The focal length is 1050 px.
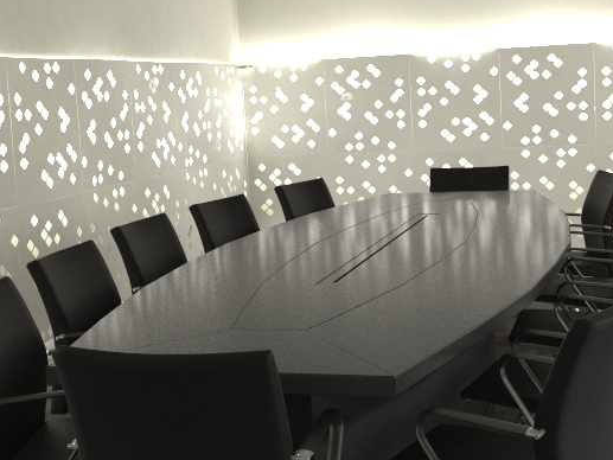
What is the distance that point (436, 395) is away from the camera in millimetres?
2969

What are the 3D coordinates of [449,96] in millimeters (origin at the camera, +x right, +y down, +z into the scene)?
(953, -887, 6965)

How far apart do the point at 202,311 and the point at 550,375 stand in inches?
39.4

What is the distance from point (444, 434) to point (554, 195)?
15.3ft

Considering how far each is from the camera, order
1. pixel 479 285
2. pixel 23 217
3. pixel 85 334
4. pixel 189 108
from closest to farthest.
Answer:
pixel 85 334, pixel 479 285, pixel 23 217, pixel 189 108

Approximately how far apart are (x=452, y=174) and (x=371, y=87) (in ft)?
5.65

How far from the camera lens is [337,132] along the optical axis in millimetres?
7219

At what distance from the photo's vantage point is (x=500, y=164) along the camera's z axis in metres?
6.93

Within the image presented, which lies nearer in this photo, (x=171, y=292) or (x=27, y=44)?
(x=171, y=292)

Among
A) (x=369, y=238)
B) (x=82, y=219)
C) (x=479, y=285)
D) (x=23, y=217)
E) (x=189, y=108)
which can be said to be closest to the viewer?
(x=479, y=285)

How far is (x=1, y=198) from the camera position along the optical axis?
14.8ft

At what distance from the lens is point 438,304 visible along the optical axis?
2583mm

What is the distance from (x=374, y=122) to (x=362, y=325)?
499cm

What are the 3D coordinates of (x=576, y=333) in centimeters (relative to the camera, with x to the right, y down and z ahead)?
(49, 19, 190)

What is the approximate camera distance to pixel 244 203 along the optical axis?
464 centimetres

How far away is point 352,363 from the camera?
2.07 m

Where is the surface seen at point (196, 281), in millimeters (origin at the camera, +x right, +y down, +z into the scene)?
(-322, 150, 3076)

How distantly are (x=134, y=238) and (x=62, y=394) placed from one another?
150 cm

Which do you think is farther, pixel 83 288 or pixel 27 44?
pixel 27 44

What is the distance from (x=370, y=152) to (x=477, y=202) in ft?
8.21

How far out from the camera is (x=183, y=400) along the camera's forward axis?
1.84 metres

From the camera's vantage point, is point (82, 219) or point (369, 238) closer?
point (369, 238)

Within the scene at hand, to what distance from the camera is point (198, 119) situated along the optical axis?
21.6ft
